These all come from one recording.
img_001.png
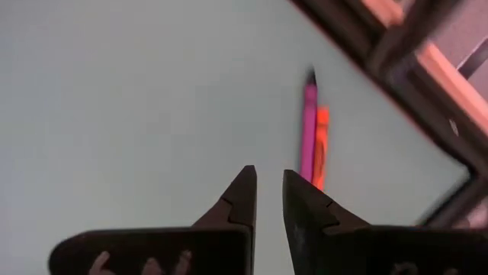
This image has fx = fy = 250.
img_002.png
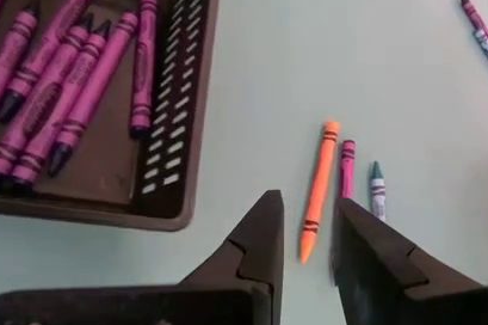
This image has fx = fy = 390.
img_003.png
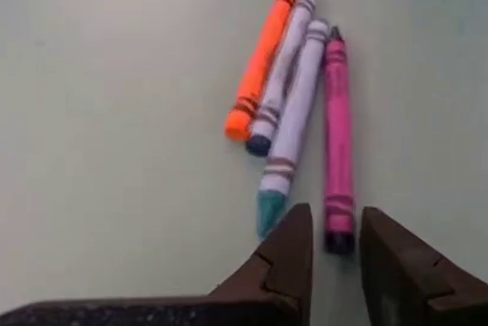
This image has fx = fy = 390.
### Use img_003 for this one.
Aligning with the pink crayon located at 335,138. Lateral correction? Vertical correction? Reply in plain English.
In its own frame, the gripper should go toward the pink crayon located at 335,138 by 0.0 in left and 0.9 in up.

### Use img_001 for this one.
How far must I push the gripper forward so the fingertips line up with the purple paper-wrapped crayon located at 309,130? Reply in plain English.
The fingertips would draw level with the purple paper-wrapped crayon located at 309,130 after a forward move of 2.6 in.

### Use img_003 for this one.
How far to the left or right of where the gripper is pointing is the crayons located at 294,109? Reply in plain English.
In the left-right direction, the crayons located at 294,109 are displaced from the claw by 0.5 in left.

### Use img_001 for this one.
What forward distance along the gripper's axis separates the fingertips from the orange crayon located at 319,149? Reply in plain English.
Only counting the approach direction, the orange crayon located at 319,149 is forward of the fingertip plane by 2.4 in.

